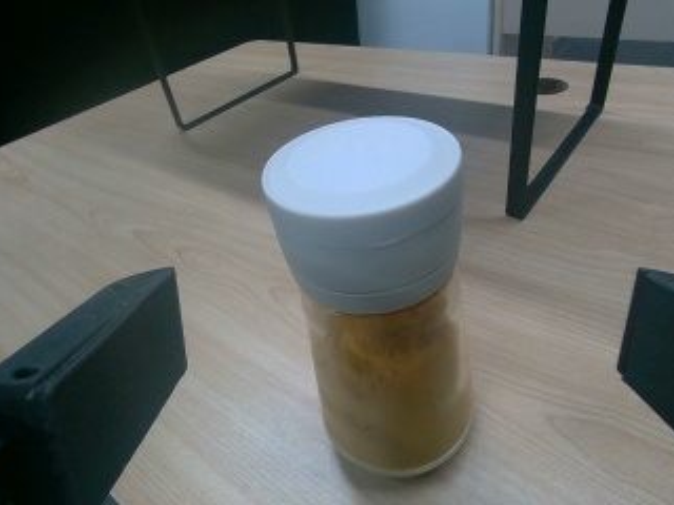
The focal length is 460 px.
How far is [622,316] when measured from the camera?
0.925ft

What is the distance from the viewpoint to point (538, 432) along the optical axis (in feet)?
0.78

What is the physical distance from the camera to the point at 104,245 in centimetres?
46.0

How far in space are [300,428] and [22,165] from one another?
60.9 centimetres

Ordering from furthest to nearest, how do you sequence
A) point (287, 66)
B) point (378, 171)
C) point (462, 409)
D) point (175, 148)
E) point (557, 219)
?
point (287, 66)
point (175, 148)
point (557, 219)
point (462, 409)
point (378, 171)

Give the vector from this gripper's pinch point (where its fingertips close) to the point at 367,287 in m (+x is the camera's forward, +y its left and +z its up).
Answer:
(0.040, 0.004, -0.003)

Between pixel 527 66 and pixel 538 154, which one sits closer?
pixel 527 66

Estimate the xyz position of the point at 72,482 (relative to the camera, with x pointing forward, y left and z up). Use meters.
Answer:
(0.065, 0.037, -0.032)

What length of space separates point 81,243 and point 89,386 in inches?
18.06

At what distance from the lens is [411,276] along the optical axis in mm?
150

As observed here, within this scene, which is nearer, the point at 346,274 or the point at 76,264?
the point at 346,274

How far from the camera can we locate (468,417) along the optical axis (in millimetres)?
227

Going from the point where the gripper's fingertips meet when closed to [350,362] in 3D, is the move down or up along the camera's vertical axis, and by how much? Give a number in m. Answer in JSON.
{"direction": "down", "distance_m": 0.036}

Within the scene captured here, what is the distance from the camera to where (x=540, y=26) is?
0.28m

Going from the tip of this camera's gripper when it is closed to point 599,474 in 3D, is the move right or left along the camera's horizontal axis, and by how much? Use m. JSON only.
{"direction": "right", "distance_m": 0.114}

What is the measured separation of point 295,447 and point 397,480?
6.0cm

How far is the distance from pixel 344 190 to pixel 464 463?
169 mm

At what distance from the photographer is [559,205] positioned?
15.02 inches

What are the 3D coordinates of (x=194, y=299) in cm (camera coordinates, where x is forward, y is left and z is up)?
(37.3, 11.4, -3.8)

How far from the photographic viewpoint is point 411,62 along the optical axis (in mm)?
725

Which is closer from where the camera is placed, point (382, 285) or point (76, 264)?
point (382, 285)

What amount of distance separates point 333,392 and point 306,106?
0.53 meters

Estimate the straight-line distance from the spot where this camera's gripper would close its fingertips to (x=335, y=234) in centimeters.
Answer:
3.4

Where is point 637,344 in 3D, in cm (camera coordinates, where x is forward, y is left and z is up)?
(8.5, -5.8, -1.8)

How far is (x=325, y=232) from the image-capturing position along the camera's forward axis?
0.14 metres

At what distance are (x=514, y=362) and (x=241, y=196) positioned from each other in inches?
12.80

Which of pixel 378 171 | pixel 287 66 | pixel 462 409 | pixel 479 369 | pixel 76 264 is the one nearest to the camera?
pixel 378 171
